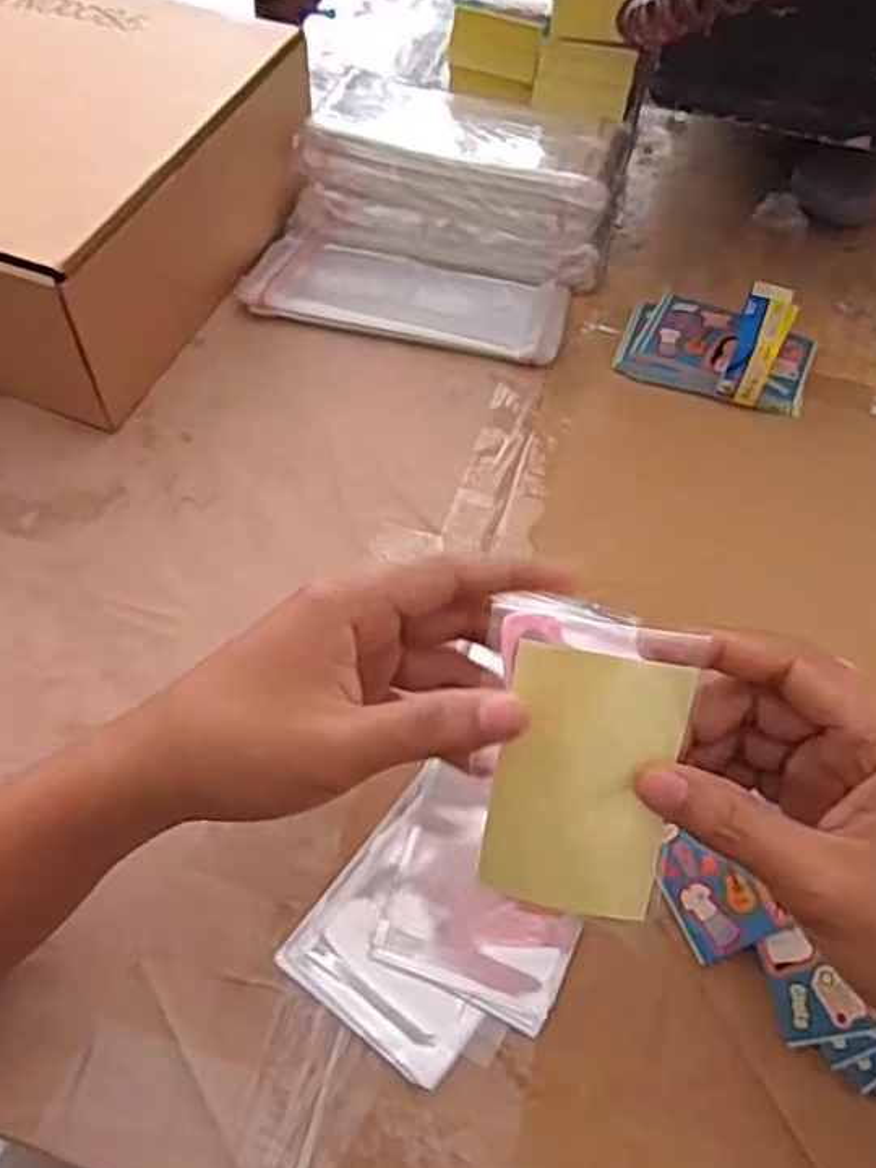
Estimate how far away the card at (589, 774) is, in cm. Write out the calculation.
Edge pixels: (612, 654), (560, 914)
True size ≈ 9.1 cm
Apparent size = √((612 − 560)² + (914 − 654)²) = 265 px
Focal length ≈ 920 px
Distance = focal length × true size / apparent size = 920 × 9.1 / 265 = 31.6 cm
